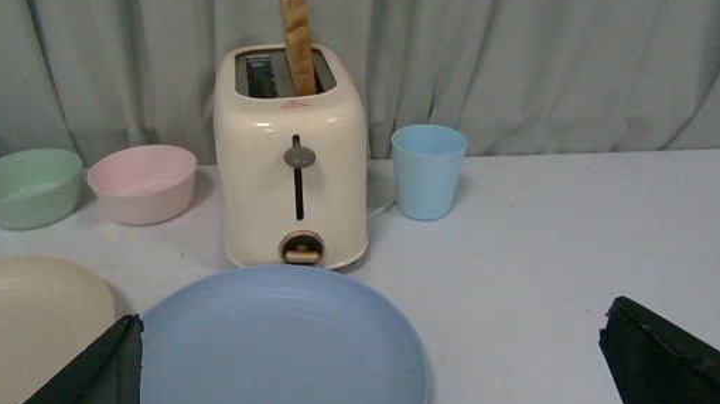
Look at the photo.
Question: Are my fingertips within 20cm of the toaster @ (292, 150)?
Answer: no

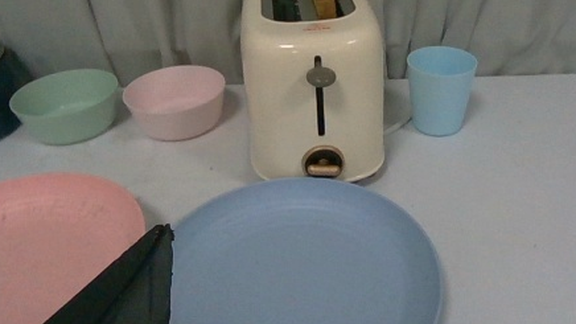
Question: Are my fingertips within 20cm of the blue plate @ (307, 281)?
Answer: no

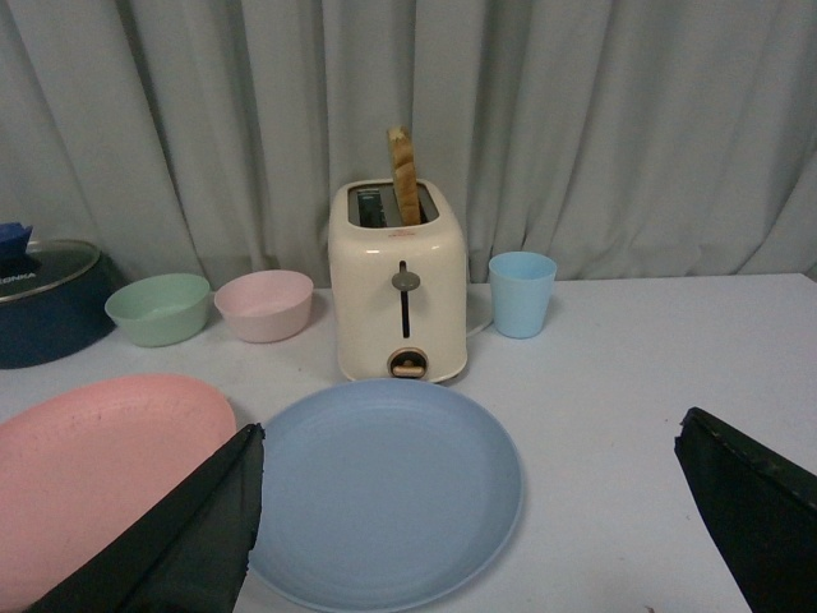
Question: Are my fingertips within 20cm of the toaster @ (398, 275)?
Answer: no

